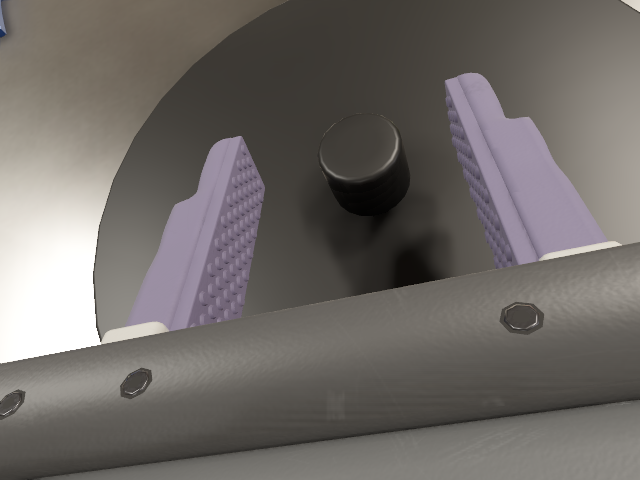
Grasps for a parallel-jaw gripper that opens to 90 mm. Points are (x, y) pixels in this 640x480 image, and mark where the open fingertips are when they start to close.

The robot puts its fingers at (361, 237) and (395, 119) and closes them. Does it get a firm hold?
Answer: Yes

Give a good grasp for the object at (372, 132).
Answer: [[301, 200], [438, 149]]

